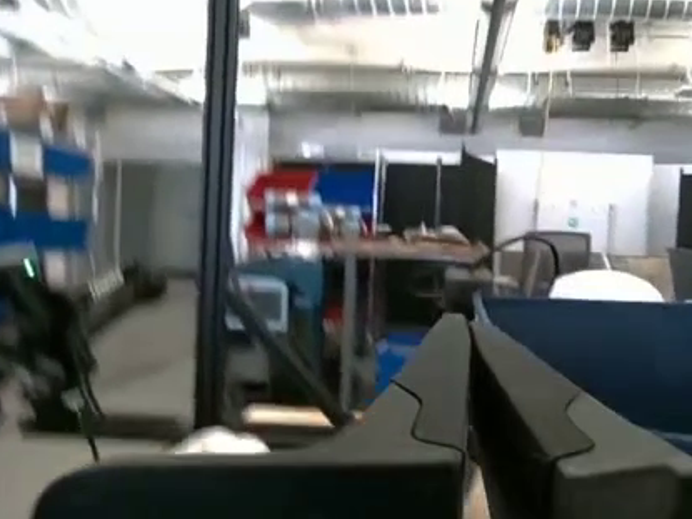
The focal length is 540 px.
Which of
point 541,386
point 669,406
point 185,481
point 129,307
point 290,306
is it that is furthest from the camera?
point 290,306

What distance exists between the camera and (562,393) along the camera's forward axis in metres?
0.070

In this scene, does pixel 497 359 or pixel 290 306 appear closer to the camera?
pixel 497 359

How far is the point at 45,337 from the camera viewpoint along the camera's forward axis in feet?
2.743

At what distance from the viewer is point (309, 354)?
2.734m

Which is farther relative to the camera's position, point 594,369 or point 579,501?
point 594,369

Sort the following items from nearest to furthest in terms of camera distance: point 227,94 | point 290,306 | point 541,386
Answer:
point 541,386, point 227,94, point 290,306

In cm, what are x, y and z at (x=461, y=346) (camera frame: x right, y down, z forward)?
(1.9, 1.4, 8.8)

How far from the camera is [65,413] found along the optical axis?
86.2cm

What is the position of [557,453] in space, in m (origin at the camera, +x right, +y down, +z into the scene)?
(0.023, 0.021, 0.057)

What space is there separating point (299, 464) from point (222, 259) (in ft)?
2.563

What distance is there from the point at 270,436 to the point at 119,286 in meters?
0.343

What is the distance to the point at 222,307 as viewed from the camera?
2.646ft

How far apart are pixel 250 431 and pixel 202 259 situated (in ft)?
0.868

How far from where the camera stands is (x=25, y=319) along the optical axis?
2.668 feet

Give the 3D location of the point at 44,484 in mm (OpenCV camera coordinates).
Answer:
(-1215, 915, 2378)

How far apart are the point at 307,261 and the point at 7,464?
1562 millimetres

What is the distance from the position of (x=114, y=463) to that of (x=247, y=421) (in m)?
0.878

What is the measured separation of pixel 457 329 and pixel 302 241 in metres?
2.700

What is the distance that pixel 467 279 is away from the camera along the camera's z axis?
0.648 metres

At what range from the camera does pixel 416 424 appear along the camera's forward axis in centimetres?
6.3

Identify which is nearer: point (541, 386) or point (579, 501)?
point (579, 501)

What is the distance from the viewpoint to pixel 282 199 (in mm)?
2758
